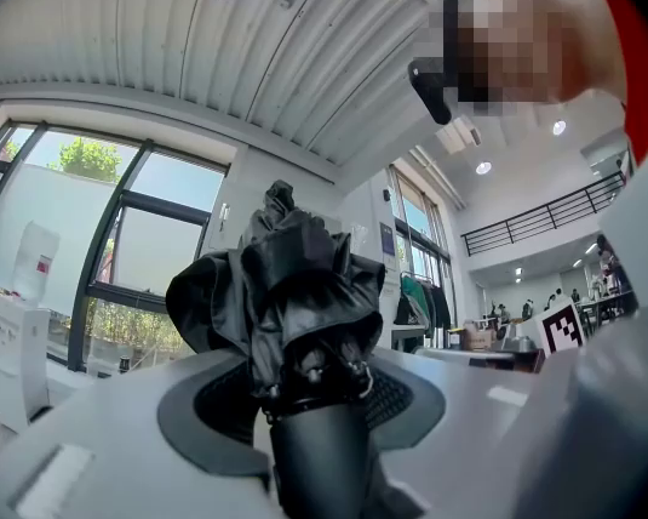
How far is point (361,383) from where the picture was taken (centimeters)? About 7.8 cm
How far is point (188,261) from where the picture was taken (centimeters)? About 131.7 cm
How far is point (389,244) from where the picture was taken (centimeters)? About 253.7 cm
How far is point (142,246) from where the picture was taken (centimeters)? About 110.2 cm
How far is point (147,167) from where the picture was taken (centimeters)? About 116.8 cm
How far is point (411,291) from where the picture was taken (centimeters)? About 231.5 cm
